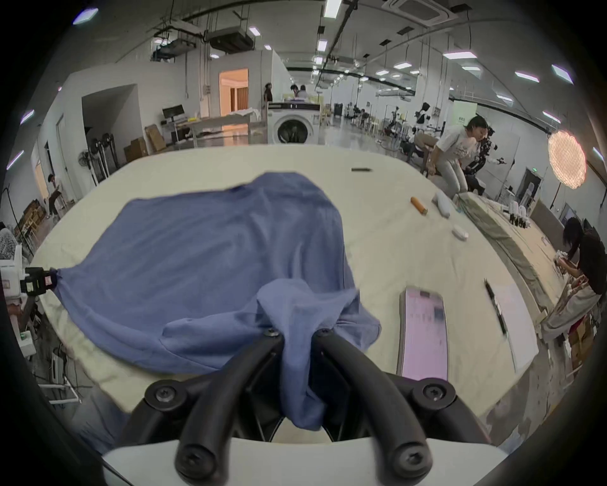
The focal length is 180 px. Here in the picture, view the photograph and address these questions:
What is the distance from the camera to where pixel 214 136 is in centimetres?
482.2

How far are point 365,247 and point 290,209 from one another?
0.176 m

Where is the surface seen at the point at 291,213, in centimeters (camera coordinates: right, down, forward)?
(-2.5, -6.5, 37.9)

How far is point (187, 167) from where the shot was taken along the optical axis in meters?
0.649

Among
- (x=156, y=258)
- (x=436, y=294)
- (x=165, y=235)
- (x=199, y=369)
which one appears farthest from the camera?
(x=165, y=235)

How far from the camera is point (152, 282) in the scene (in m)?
0.238

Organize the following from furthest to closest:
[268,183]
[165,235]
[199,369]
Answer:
[268,183] > [165,235] > [199,369]

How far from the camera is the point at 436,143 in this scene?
1.388m

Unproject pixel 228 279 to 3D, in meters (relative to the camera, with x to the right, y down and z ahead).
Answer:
(-0.118, 0.057, 0.262)

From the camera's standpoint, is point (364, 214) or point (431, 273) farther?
point (364, 214)

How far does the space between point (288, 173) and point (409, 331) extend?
458 millimetres

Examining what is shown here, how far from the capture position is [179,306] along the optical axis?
0.219 m

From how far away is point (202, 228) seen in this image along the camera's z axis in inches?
13.64

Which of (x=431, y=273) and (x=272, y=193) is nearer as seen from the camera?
(x=431, y=273)

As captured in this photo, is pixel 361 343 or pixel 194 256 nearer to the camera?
pixel 361 343

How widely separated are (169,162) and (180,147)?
4649 millimetres

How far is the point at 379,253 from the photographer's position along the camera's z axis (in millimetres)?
322

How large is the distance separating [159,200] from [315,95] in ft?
24.735

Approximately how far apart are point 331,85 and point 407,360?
26.207 ft

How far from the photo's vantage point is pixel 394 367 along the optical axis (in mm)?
175

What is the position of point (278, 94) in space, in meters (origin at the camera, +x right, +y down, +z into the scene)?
(-0.980, -5.677, 5.255)

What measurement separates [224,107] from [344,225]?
300.45 inches

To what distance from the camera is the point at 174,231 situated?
1.095 feet
